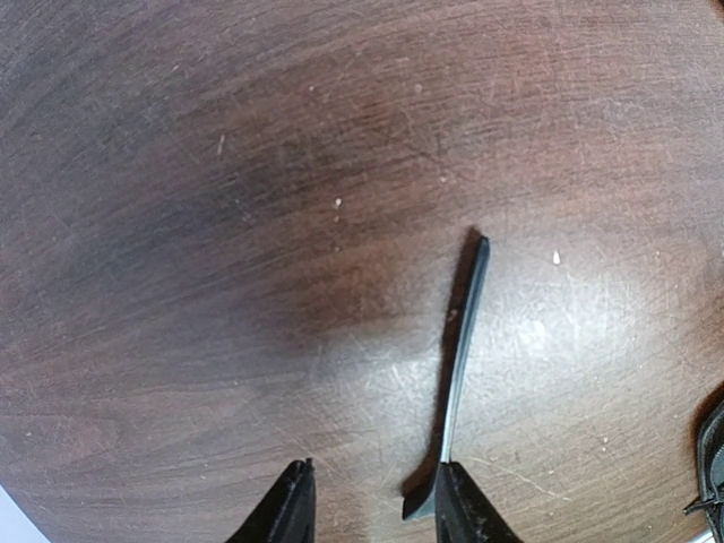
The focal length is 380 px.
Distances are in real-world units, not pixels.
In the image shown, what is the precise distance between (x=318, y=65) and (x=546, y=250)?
9.0 centimetres

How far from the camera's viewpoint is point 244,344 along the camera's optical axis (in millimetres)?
122

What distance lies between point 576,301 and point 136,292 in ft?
0.501

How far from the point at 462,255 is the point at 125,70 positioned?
0.412ft

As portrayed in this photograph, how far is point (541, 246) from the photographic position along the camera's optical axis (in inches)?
4.45

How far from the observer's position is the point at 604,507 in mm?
156

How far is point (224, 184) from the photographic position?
0.106 meters

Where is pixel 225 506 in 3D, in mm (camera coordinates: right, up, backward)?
(-68, -104, -148)

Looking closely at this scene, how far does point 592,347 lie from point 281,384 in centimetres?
11.4

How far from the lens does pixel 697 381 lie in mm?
133

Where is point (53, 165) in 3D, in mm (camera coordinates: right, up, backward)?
(-116, 43, -101)

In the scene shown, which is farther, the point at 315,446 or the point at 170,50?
the point at 315,446

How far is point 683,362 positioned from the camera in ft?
0.424

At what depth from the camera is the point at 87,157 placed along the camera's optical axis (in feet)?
0.332

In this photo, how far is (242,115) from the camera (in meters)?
0.100

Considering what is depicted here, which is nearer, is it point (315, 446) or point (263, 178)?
point (263, 178)

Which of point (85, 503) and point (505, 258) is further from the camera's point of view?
point (85, 503)

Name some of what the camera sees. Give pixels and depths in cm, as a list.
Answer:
- thin black clip (458,362): 12.4 cm
